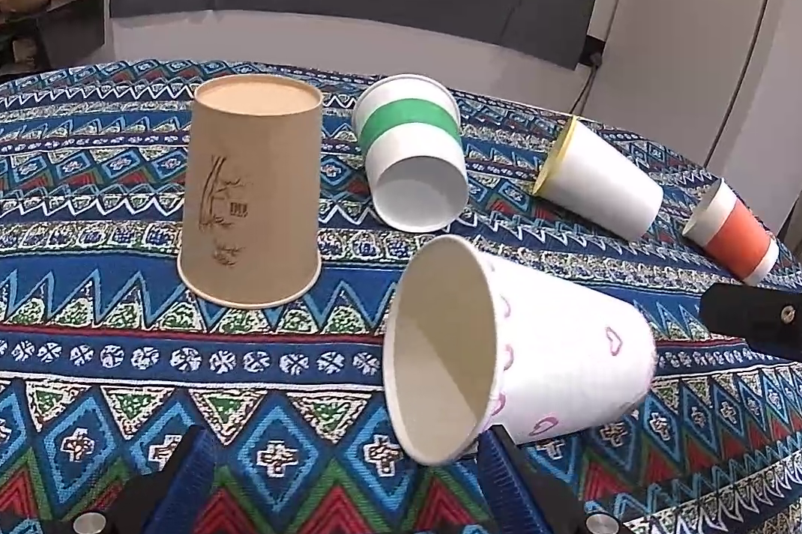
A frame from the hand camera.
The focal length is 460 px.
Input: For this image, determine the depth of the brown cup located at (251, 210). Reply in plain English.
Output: The depth of the brown cup located at (251, 210) is 17.0 cm.
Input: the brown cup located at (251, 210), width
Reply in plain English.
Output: Side to side, the width of the brown cup located at (251, 210) is about 5.3 cm.
